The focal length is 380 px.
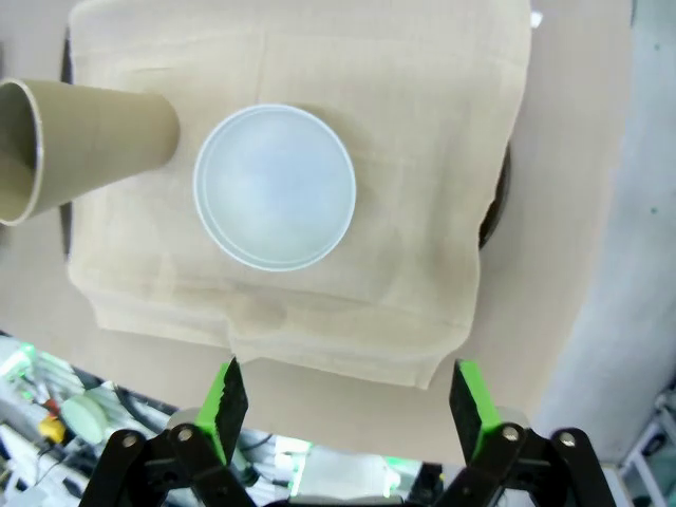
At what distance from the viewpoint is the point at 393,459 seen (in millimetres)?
560

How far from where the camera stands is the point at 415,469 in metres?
0.563

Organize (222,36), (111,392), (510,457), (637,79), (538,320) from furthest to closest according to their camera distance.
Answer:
(637,79) > (111,392) > (538,320) > (222,36) > (510,457)

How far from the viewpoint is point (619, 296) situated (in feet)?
3.846

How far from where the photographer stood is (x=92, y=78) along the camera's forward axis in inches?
11.10

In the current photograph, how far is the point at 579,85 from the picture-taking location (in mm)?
241

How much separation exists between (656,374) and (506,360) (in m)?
1.617

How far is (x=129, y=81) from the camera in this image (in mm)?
283

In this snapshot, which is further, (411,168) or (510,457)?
(411,168)

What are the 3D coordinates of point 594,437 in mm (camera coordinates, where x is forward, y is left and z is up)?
(1397, -1208, -835)

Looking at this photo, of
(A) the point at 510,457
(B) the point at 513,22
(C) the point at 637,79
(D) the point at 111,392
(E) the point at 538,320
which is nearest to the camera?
(A) the point at 510,457

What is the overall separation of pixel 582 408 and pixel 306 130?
169.6cm

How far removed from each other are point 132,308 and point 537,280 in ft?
1.290

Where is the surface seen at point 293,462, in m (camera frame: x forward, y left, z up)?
(0.586, 0.078, -0.339)

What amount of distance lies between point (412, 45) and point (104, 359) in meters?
0.479

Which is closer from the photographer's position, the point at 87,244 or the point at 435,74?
the point at 435,74

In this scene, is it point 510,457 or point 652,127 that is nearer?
point 510,457

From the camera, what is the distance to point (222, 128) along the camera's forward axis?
242mm

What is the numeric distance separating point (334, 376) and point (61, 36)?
0.467 meters

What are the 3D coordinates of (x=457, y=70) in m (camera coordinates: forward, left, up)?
(0.244, -0.086, 0.138)

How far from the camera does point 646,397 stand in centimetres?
128.9

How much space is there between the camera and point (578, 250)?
0.940 feet

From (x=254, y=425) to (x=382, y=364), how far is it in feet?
0.566
